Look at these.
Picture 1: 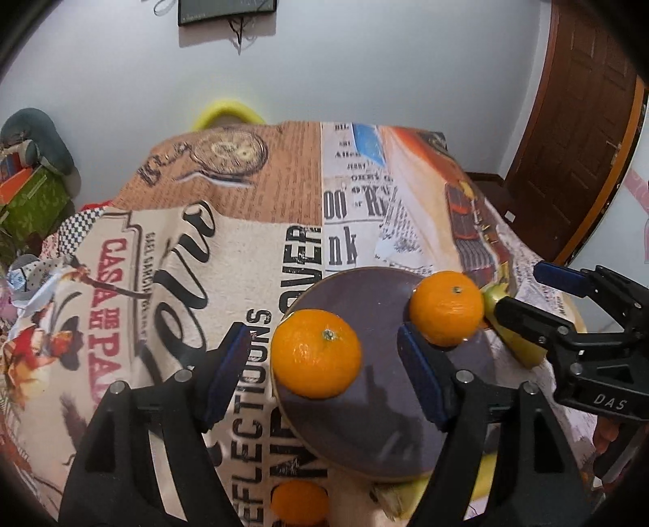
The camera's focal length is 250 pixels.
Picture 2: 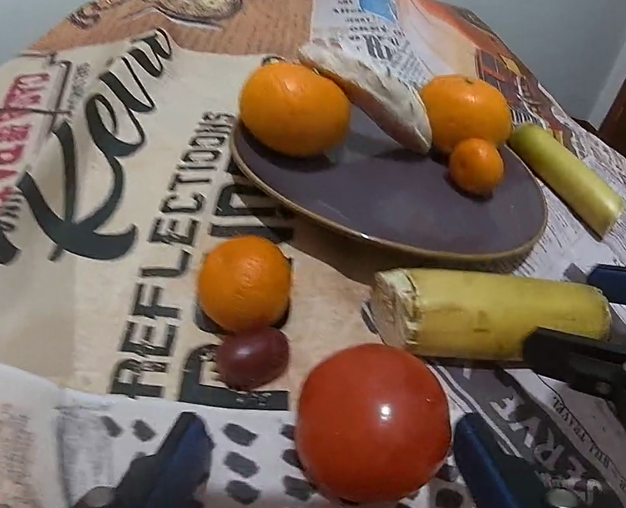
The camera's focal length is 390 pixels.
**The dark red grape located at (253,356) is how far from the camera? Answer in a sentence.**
The distance between the lens and the dark red grape located at (253,356) is 13.4 cm.

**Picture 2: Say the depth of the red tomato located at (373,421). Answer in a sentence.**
Along the camera's viewing axis, the red tomato located at (373,421) is 9.5 cm out.

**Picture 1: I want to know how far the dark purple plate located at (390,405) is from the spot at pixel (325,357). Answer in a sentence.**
The dark purple plate located at (390,405) and the spot at pixel (325,357) sit about 7.6 cm from each other.

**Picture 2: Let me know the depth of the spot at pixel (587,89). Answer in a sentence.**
The image puts the spot at pixel (587,89) at a depth of 161.9 cm.

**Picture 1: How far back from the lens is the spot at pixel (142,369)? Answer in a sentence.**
The range from the camera to the spot at pixel (142,369) is 14.1 cm.

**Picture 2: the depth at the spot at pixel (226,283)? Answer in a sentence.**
Measured from the camera, the spot at pixel (226,283) is 13.8 cm away.

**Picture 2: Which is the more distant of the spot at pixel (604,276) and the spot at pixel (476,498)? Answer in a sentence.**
Of the two, the spot at pixel (604,276) and the spot at pixel (476,498), the farther is the spot at pixel (604,276).

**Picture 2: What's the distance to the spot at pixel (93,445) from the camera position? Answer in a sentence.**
The image puts the spot at pixel (93,445) at a depth of 11.2 cm.

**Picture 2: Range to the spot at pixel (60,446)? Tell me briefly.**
The spot at pixel (60,446) sits 10.7 cm from the camera.

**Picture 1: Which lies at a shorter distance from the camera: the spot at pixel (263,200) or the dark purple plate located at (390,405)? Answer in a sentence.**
The nearer to the camera, of the spot at pixel (263,200) and the dark purple plate located at (390,405), is the dark purple plate located at (390,405).

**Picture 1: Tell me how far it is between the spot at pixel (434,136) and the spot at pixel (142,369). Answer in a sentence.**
In the real scene, the spot at pixel (434,136) and the spot at pixel (142,369) are separated by 64.5 cm, point to point.

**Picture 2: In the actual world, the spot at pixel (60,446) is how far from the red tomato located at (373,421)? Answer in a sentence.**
The distance separating the spot at pixel (60,446) and the red tomato located at (373,421) is roughly 11.1 cm.

